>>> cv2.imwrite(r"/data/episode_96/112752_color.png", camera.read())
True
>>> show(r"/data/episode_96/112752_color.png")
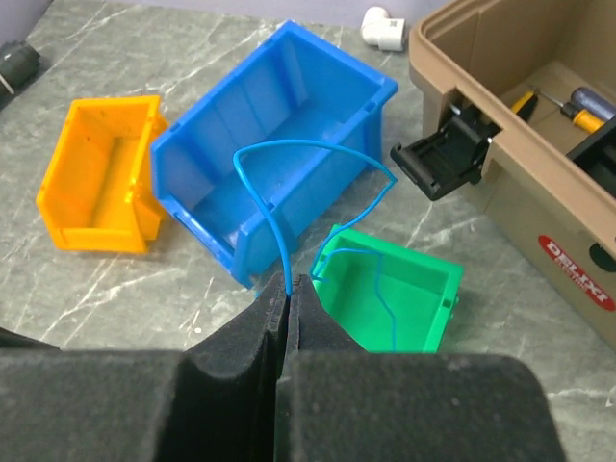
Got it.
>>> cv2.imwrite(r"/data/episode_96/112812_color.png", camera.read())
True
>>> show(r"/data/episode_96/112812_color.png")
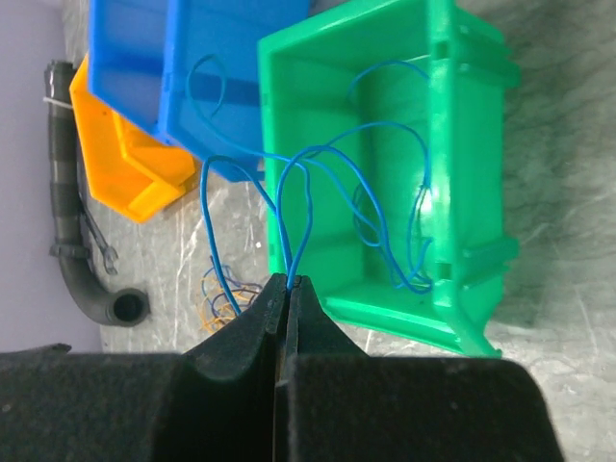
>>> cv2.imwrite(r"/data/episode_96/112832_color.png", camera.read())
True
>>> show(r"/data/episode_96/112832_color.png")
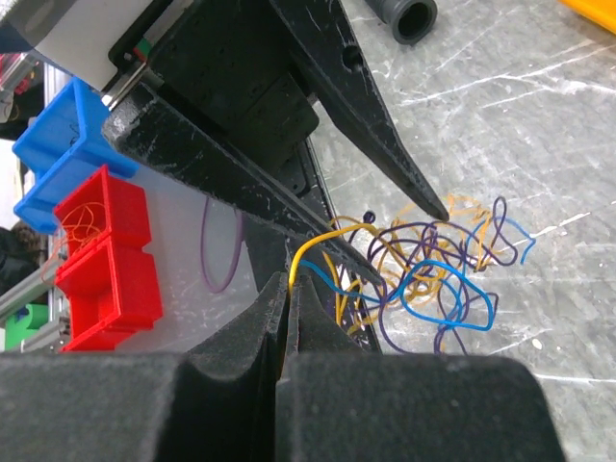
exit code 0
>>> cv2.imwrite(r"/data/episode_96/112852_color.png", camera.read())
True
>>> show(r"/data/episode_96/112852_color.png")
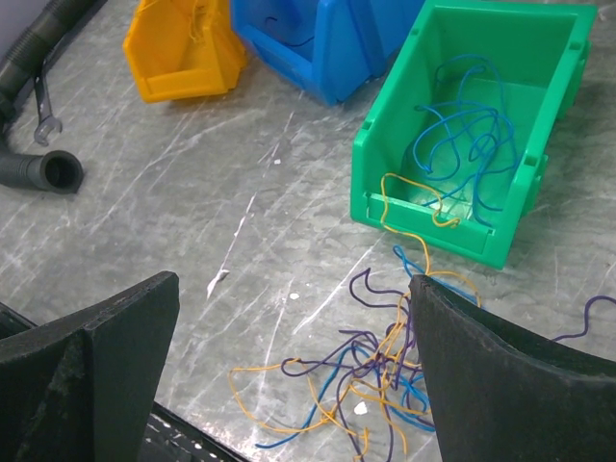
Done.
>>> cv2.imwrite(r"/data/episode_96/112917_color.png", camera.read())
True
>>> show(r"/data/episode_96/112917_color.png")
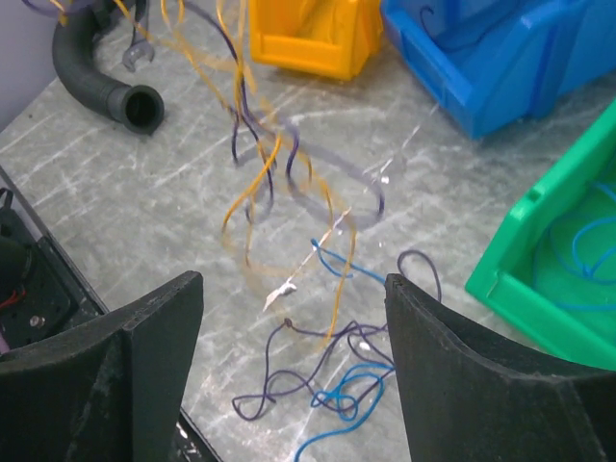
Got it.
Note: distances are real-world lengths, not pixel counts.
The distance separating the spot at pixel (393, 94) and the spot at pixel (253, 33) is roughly 157 millimetres.
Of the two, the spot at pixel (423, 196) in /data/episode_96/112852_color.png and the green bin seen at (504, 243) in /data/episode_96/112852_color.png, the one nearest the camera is the green bin seen at (504, 243) in /data/episode_96/112852_color.png.
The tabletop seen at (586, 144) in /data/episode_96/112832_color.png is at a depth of 362 millimetres.
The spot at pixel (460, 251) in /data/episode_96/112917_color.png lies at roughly 319 millimetres from the camera.
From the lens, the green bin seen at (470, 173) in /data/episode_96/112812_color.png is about 182 millimetres away.
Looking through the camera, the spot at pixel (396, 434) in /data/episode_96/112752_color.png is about 29 millimetres away.
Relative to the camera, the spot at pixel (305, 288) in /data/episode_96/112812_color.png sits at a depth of 124 millimetres.
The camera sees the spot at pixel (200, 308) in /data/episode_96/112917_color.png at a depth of 146 millimetres.
